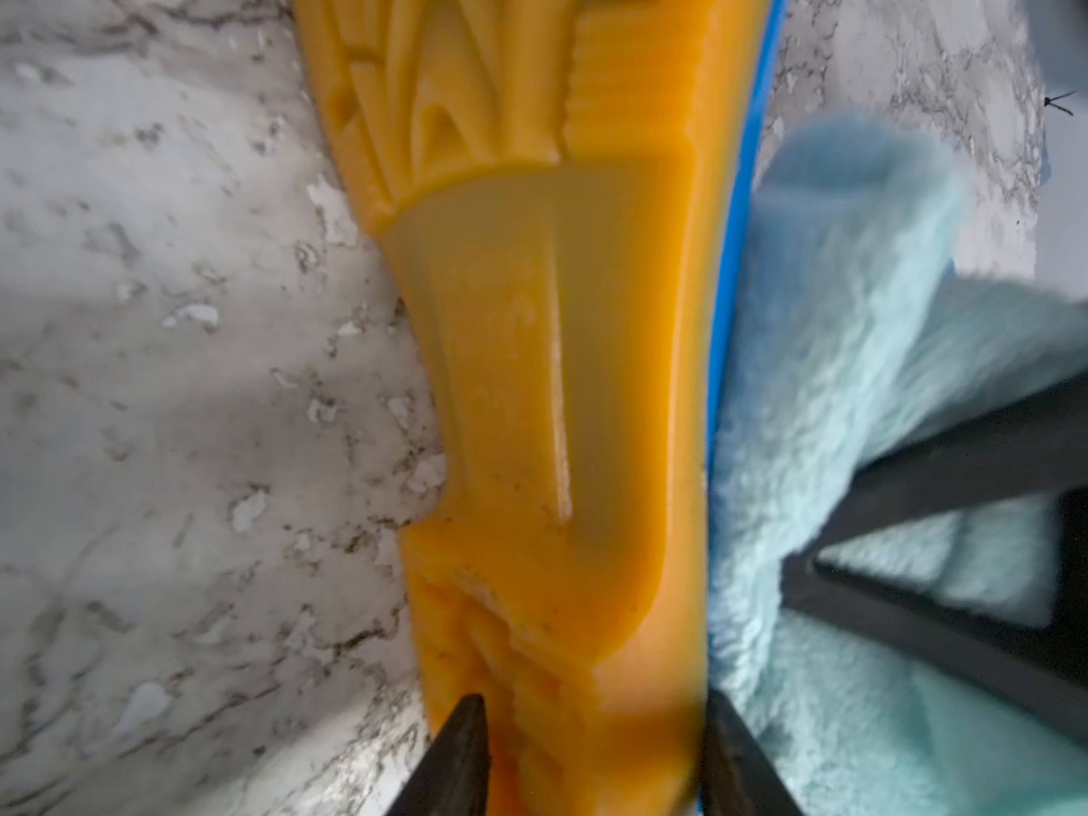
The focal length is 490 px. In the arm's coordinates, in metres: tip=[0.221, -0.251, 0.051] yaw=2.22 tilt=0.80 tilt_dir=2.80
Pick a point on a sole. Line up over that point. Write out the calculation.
Sole: pixel (535, 118)
Spot straight below the gripper: (582, 713)
Gap right in the picture ≈ -0.024 m
Gap up in the picture ≈ 0.089 m
Picture right, in the arm's axes = (cos(yaw), sin(yaw)) = (cos(2.22), sin(2.22)) = (-0.605, 0.797)
Picture up, in the arm's axes = (-sin(yaw), cos(yaw)) = (-0.797, -0.605)
Move = gap right · picture right + gap up · picture up = -0.024 · (-0.605, 0.797) + 0.089 · (-0.797, -0.605) = (-0.056, -0.073) m
Goal = tip + move = (0.221, -0.251) + (-0.056, -0.073) = (0.165, -0.324) m
Length of the move = √((-0.056)² + (-0.073)²) = 0.092 m
Lined up already (within 0.02 m)? 0.092 ≥ 0.02, so no
